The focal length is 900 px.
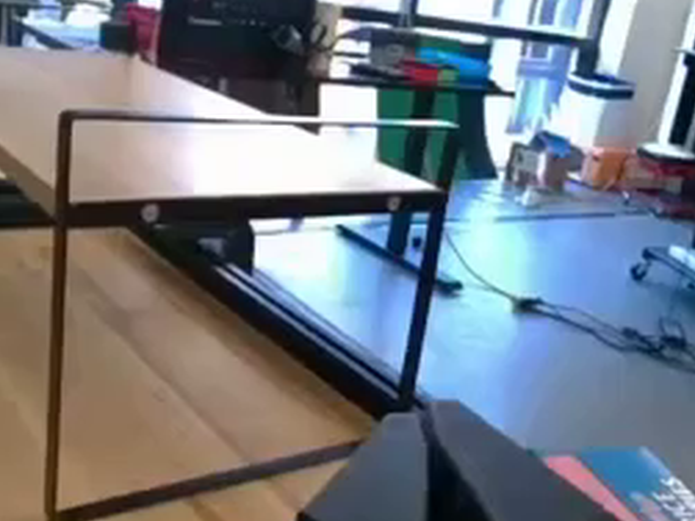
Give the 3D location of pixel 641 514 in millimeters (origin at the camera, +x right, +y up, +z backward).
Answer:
(80, -69, -243)

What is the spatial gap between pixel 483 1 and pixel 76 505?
15.202ft

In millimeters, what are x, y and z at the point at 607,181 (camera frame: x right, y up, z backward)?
(1496, 452, -5174)

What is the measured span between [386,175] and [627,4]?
4970 mm

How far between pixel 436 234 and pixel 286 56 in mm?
2218

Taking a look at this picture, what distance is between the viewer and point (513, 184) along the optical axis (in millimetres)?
5080

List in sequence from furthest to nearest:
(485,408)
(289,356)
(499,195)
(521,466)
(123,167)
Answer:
(499,195) > (485,408) > (289,356) > (123,167) > (521,466)

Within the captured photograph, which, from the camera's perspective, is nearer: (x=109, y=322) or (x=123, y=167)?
(x=123, y=167)

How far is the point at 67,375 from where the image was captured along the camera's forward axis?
1.713ft

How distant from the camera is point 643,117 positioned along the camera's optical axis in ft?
17.109

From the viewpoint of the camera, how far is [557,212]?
192.49 inches

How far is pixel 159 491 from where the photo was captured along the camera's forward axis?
1.389 ft

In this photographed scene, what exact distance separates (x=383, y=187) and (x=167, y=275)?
11.98 inches

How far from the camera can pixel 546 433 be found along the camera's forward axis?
8.234 ft

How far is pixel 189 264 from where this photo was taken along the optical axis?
713 millimetres

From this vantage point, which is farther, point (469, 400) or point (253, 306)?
point (469, 400)

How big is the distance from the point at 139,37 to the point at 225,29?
0.296 m

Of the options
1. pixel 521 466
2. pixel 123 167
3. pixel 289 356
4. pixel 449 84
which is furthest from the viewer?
pixel 449 84

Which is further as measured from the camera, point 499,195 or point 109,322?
point 499,195

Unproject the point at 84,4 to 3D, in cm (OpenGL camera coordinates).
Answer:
(-103.0, 100.2, -352.1)

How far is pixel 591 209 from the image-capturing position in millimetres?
5040

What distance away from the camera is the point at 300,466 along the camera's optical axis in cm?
46.8

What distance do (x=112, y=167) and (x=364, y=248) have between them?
9.288 feet
